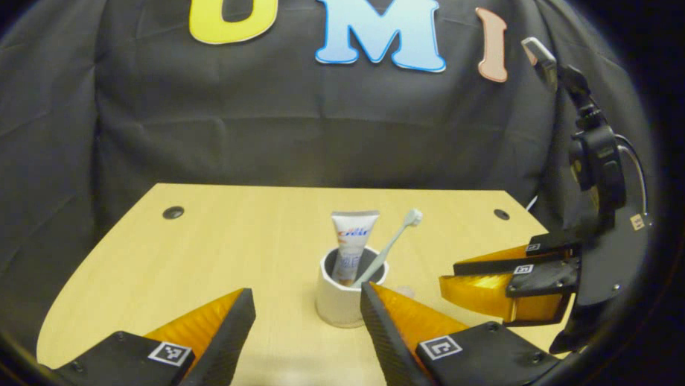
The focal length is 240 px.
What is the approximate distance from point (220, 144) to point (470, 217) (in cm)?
88.2

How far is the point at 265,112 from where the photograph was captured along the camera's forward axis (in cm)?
72.1

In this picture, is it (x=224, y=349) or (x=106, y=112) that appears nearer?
(x=224, y=349)

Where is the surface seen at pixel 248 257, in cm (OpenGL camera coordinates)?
(-19.7, -15.9, -46.5)

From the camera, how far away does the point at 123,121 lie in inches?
24.76

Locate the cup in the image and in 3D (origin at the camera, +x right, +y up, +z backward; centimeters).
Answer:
(339, 294), at (0.1, -14.9, -28.3)

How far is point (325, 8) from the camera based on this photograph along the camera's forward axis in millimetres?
563

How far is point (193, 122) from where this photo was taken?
2.287 feet

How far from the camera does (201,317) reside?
0.088m

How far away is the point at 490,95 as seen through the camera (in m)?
0.737

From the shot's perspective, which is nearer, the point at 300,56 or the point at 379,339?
the point at 379,339

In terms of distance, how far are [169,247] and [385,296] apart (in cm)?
53.4

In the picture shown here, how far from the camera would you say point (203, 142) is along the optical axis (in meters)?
0.737

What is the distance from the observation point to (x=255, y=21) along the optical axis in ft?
1.831

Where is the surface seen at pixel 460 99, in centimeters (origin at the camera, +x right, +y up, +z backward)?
(45.2, 37.9, -74.4)

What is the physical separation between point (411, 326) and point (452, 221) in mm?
616

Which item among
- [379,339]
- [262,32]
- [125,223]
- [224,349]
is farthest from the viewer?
[262,32]

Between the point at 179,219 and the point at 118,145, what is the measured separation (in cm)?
62.2
